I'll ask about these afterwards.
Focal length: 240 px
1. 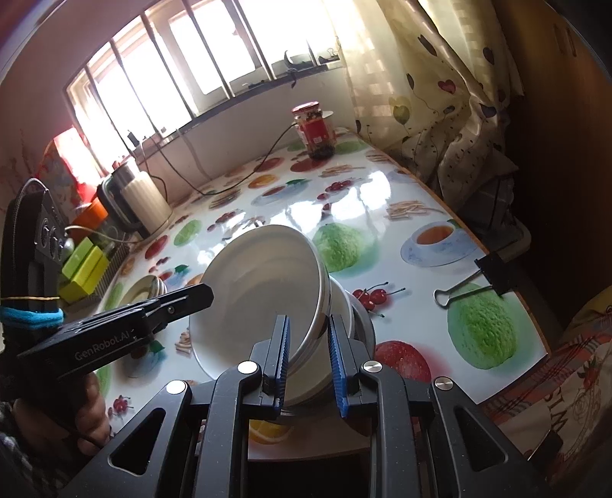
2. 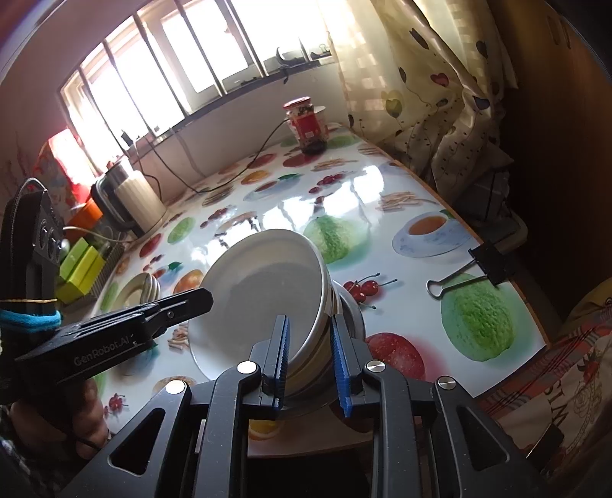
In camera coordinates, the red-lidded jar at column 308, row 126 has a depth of 46.7 cm.
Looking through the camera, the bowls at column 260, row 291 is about 16.7 cm away.
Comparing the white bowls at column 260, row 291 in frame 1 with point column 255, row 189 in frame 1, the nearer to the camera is the white bowls at column 260, row 291 in frame 1.
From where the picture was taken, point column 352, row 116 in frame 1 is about 64.7 cm away.
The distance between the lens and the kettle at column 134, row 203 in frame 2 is 50.6 cm.
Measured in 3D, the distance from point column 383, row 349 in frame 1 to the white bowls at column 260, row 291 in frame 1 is 11.7 cm.
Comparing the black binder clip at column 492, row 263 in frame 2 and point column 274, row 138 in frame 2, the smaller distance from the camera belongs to the black binder clip at column 492, row 263 in frame 2.
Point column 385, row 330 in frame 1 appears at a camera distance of 20.1 cm.
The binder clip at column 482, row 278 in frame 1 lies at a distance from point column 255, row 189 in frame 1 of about 48.3 cm.
